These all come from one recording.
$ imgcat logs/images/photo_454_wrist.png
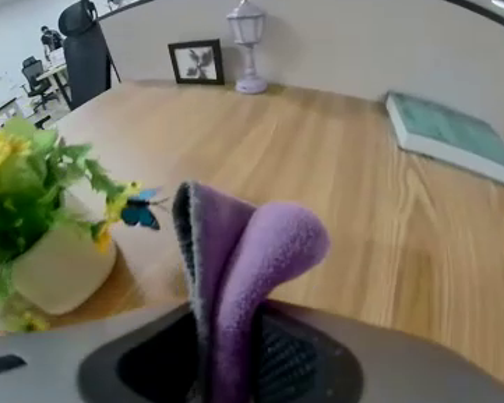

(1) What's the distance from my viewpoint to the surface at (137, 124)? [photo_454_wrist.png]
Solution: 365 mm.
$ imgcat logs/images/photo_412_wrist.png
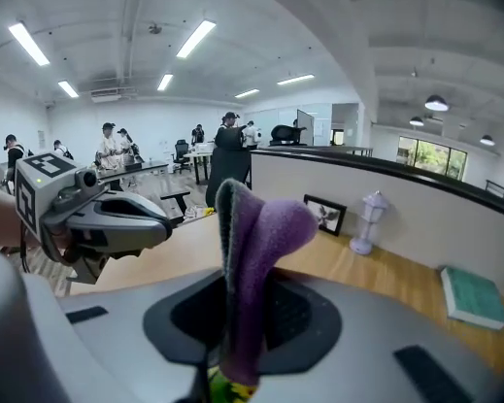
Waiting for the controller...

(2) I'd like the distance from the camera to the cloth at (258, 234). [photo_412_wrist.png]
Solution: 85 mm.
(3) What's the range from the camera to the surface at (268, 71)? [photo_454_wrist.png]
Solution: 437 mm.
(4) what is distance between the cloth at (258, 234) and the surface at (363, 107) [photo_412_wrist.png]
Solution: 5087 mm.
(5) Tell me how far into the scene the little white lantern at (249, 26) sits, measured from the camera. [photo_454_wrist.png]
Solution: 322 mm.
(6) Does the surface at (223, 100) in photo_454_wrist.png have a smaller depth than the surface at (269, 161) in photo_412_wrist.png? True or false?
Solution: True.
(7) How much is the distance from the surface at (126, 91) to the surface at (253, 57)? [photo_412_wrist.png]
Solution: 4052 mm.
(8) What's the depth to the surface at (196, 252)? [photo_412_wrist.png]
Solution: 403 mm.
